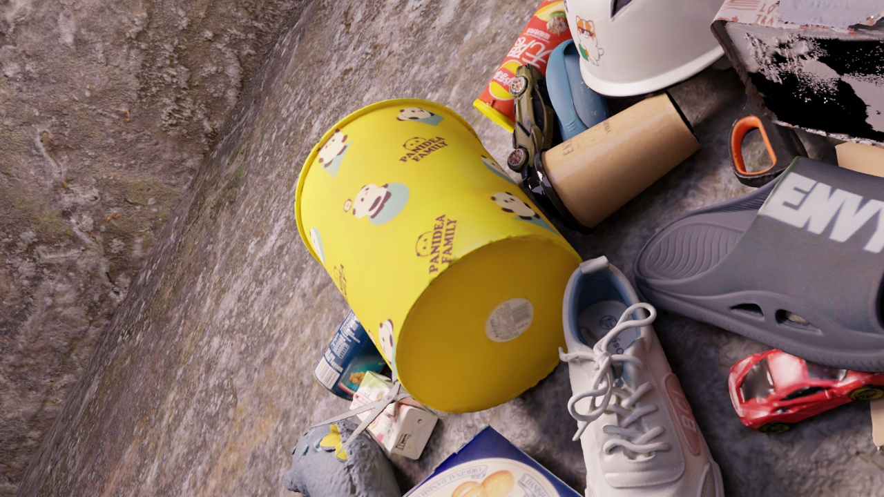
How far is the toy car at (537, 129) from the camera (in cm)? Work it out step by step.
Edge pixels: (528, 64), (526, 180)
Physical size across the line of sight ≈ 12.4 cm
Size in the image = √((528 − 526)² + (180 − 64)²) = 116 px
Focal length ≈ 630 px
Depth = focal length × physical size ÷ size in the image = 630 × 12.4 ÷ 116 = 67.3 cm
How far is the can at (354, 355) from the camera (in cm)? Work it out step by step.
Edge pixels: (320, 384), (369, 337)
Physical size across the line of sight ≈ 8.5 cm
Size in the image = √((369 − 320)² + (384 − 337)²) = 68 px
Depth = focal length × physical size ÷ size in the image = 630 × 8.5 ÷ 68 = 78.8 cm
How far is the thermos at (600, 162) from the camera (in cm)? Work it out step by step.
Edge pixels: (542, 208), (679, 108)
Physical size across the line of sight ≈ 15.4 cm
Size in the image = √((679 − 542)² + (208 − 108)²) = 170 px
Depth = focal length × physical size ÷ size in the image = 630 × 15.4 ÷ 170 = 57.1 cm
